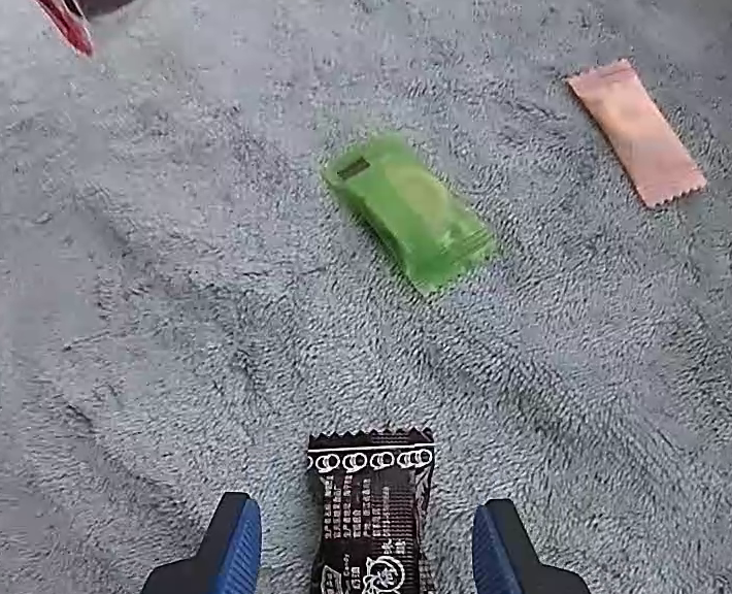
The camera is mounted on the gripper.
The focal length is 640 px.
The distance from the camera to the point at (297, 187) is 0.169 metres.
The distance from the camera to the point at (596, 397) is 0.140 metres.
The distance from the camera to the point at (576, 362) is 0.144 metres.
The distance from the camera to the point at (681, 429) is 0.136 metres.
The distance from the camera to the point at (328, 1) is 0.200 metres.
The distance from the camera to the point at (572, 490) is 0.133 metres.
